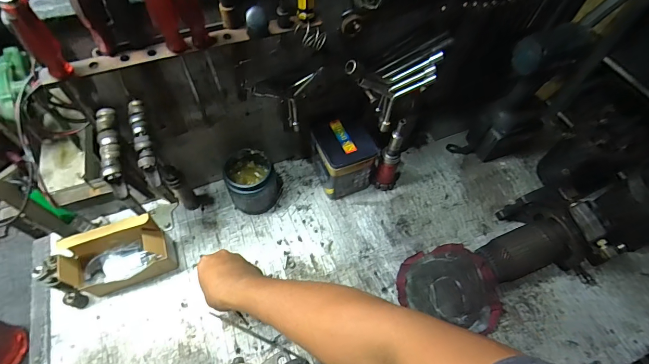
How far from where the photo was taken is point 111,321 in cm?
57.7

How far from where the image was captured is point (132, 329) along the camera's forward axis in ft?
1.88

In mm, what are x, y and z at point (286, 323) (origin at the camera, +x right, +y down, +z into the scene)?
(-46, 169, 413)

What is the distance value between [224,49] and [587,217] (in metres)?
0.64

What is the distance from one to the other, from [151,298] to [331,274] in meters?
0.31

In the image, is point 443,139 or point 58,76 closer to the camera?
point 58,76

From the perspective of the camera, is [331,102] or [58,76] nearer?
[58,76]

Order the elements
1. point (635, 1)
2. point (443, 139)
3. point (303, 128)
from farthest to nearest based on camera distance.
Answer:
1. point (635, 1)
2. point (443, 139)
3. point (303, 128)

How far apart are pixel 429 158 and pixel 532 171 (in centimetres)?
21.7

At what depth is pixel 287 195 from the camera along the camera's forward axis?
27.74 inches

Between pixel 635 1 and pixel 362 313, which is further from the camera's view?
pixel 635 1

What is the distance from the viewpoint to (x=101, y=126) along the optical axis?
0.46m

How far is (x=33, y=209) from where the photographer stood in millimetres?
578

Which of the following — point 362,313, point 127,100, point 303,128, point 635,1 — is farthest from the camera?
point 635,1

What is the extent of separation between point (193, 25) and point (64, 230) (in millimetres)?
461

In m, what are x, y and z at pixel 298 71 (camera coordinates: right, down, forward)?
(-0.040, -0.170, 0.533)

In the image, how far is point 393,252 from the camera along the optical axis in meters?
0.65

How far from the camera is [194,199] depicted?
0.68 meters

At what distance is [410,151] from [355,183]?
17.3 centimetres

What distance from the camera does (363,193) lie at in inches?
27.99

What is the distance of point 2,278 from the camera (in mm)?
648

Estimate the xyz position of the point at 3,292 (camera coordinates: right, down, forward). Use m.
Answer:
(-0.585, 0.202, 0.632)

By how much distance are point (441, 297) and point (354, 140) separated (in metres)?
0.31
